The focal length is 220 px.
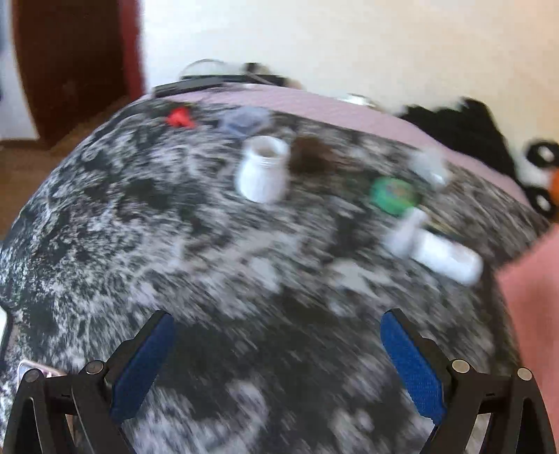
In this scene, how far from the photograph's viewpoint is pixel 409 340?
0.247 feet

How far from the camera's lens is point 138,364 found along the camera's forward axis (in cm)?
6.4

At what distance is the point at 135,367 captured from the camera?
0.06 metres

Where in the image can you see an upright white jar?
(263, 169)

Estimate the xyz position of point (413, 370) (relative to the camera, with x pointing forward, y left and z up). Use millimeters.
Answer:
(66, -55, -55)

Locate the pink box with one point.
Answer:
(531, 297)

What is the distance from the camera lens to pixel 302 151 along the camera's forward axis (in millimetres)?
309

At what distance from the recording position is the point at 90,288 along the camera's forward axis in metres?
0.19

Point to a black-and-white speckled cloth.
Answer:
(140, 244)

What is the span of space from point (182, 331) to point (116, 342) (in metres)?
0.07

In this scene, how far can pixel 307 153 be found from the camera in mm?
311

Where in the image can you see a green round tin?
(395, 195)

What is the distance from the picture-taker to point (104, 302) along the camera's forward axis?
18.7 centimetres

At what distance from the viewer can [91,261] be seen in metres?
0.21

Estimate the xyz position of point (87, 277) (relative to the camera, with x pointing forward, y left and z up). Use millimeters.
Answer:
(197, 221, -53)

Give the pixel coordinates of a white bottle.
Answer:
[444,257]
